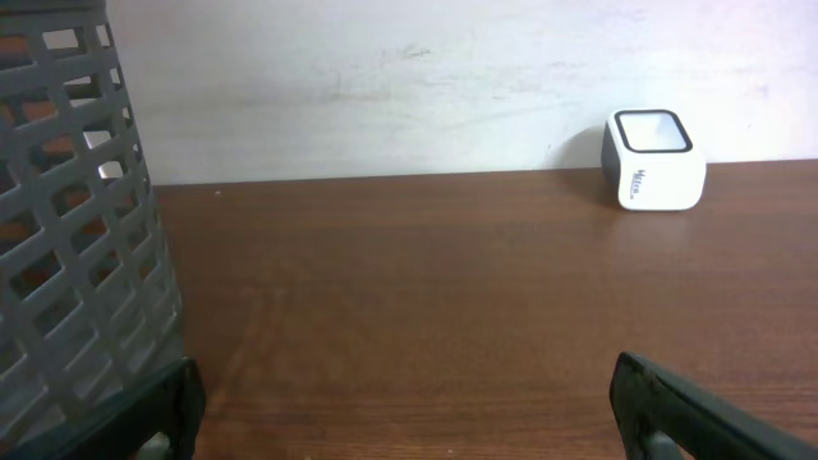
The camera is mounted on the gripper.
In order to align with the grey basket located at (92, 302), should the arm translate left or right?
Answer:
Left, as far as I can tell.
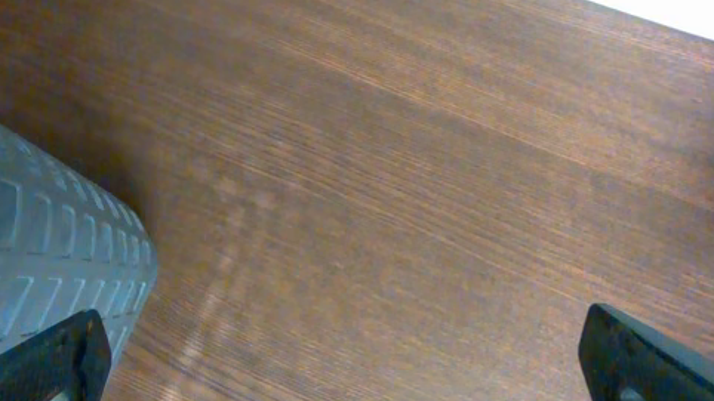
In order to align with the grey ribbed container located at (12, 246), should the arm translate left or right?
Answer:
Left, as far as I can tell.
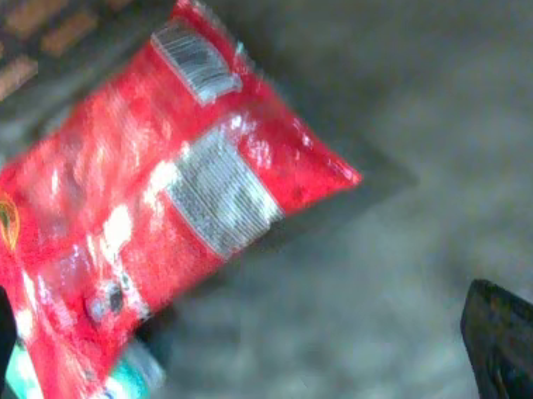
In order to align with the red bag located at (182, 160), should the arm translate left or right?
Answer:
Left, as far as I can tell.
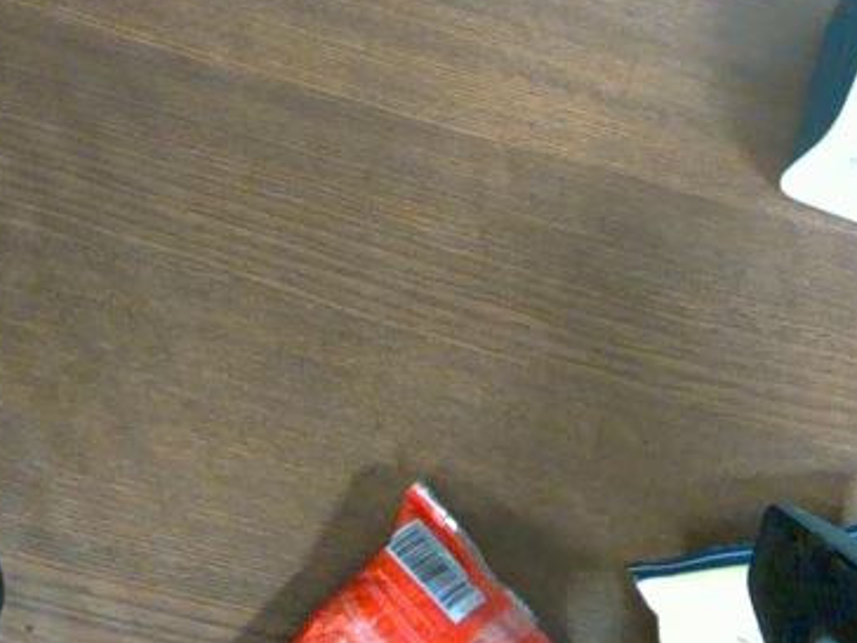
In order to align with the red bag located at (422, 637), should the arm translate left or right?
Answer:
Right, as far as I can tell.
